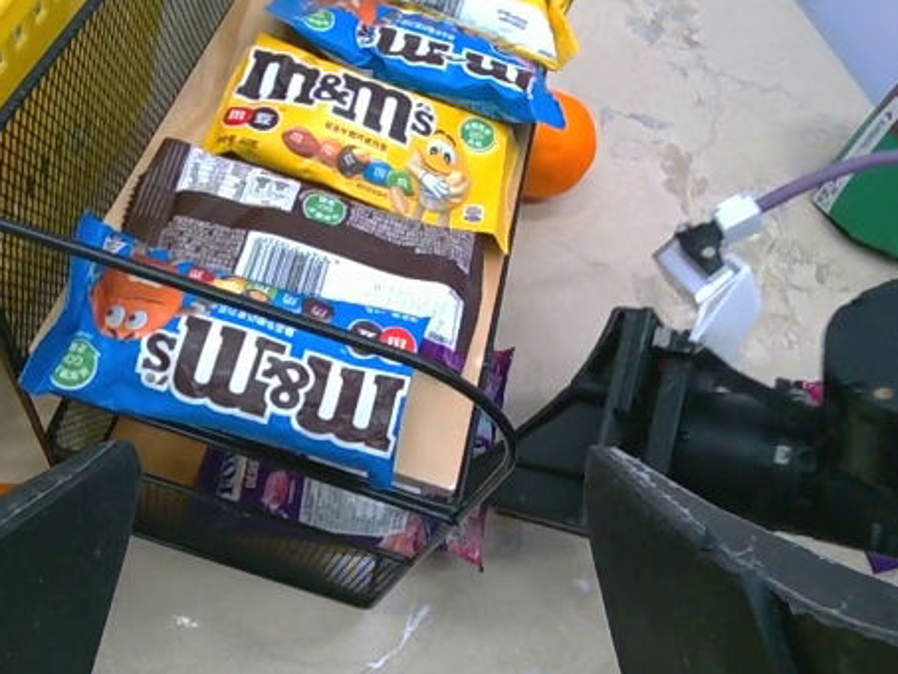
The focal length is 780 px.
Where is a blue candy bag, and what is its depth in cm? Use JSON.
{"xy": [409, 50], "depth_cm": 33.8}
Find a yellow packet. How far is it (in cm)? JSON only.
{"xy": [403, 151], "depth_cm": 31.3}
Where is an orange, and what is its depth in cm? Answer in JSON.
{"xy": [561, 151], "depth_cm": 51.9}
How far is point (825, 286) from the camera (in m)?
0.617
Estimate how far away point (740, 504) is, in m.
0.315
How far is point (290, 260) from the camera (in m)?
0.274
